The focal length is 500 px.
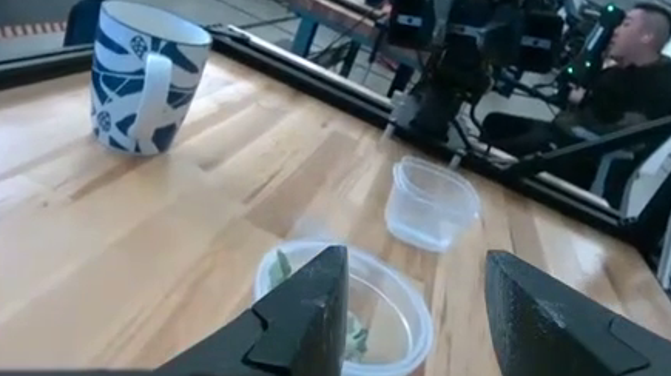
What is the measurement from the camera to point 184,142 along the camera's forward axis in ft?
1.611

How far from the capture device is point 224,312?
0.319 metres

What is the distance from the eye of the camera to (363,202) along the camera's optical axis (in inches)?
20.25

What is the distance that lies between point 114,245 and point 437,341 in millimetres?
233

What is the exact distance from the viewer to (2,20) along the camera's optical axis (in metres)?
2.980

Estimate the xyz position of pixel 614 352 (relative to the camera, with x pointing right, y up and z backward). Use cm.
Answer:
(3.6, -2.1, -6.1)

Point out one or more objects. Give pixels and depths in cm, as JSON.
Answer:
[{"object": "person", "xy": [639, 54], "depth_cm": 219.9}, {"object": "round cup", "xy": [412, 324], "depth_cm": 29.4}]

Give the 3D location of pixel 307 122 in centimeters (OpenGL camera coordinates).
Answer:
(-3.5, 8.5, -66.0)

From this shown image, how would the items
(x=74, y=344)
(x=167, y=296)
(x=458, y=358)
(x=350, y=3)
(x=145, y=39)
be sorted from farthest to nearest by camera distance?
(x=350, y=3), (x=145, y=39), (x=458, y=358), (x=167, y=296), (x=74, y=344)

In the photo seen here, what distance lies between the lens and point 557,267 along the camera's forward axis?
0.570 metres

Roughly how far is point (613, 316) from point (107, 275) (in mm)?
302

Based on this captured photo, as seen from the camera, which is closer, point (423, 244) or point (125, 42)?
point (125, 42)

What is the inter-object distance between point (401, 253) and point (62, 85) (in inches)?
14.27

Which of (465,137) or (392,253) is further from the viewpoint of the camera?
(465,137)

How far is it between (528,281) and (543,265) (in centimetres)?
52.3

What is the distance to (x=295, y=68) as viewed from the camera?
0.845 meters

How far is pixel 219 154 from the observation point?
0.495m

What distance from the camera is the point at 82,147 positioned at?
1.382 ft
